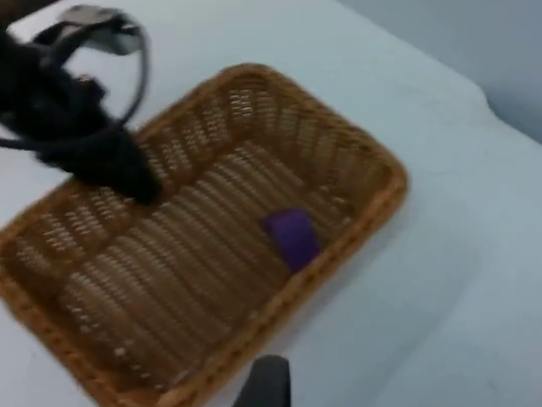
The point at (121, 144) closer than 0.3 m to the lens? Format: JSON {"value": false}
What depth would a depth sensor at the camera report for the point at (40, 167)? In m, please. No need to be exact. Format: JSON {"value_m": 0.67}
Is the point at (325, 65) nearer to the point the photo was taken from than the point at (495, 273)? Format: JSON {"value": false}
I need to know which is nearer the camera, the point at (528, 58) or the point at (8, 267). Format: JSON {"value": "point at (8, 267)"}
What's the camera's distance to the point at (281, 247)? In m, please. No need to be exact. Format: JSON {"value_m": 0.55}
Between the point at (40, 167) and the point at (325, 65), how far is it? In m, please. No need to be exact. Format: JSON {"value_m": 0.35}
